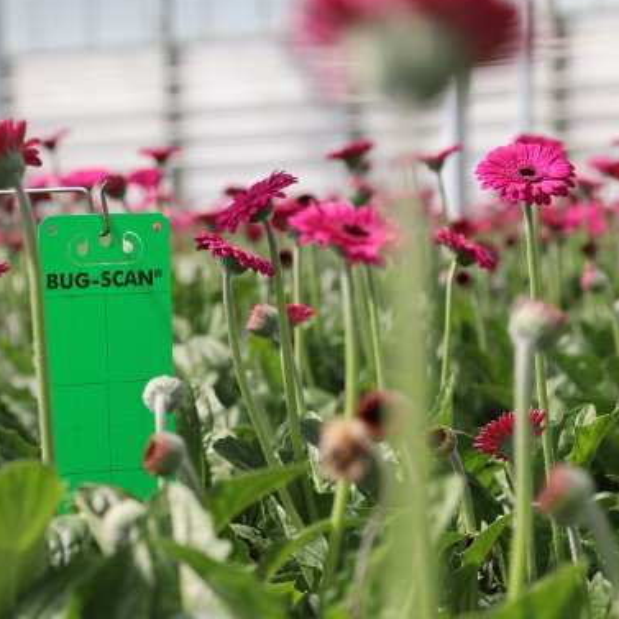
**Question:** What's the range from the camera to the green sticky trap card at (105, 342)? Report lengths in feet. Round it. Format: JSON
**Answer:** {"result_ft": 5}

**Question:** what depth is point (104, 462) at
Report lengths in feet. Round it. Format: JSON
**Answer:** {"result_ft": 5}

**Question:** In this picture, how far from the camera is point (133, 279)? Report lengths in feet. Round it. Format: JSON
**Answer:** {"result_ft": 5}

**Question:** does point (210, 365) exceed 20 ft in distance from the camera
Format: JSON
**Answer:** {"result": false}

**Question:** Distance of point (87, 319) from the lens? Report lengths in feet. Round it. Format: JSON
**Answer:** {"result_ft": 5}

